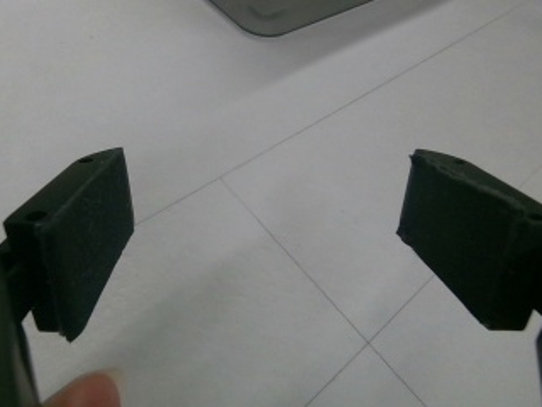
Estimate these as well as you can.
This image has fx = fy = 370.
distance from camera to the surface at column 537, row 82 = 258 millimetres
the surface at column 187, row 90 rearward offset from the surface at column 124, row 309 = 65 millimetres
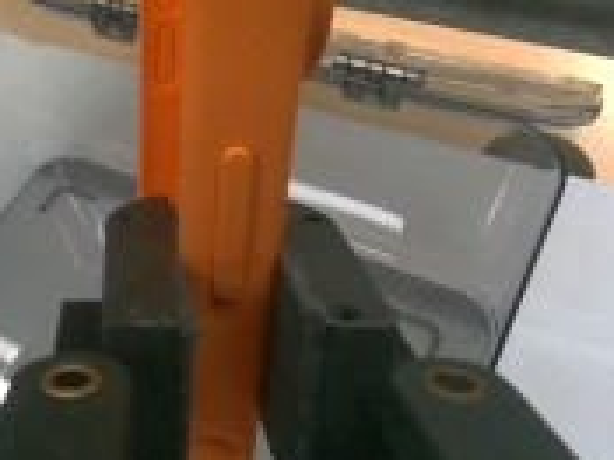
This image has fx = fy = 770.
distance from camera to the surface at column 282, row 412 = 84 millimetres
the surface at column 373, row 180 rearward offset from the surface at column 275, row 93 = 281 millimetres
